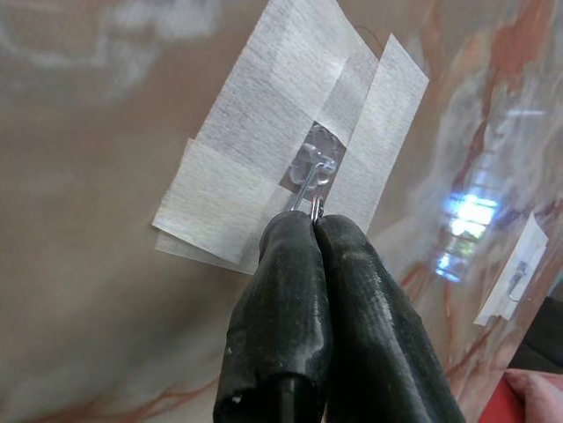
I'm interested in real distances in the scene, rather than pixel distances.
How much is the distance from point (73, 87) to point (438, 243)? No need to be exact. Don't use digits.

twenty-two centimetres

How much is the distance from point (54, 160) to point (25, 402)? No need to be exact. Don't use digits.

seven centimetres

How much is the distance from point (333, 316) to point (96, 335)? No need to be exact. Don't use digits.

eight centimetres

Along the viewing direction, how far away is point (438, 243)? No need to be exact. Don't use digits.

twenty-three centimetres

